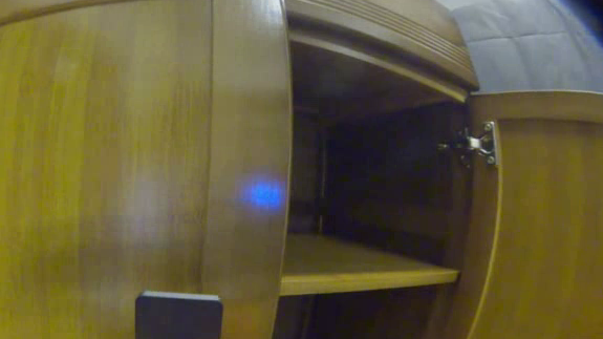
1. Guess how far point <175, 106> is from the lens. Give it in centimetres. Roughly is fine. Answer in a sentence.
Point <175, 106> sits about 13 cm away.
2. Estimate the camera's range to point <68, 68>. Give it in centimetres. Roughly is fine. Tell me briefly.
Estimated at 12 cm.
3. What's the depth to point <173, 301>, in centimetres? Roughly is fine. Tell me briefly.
9 cm from the camera.
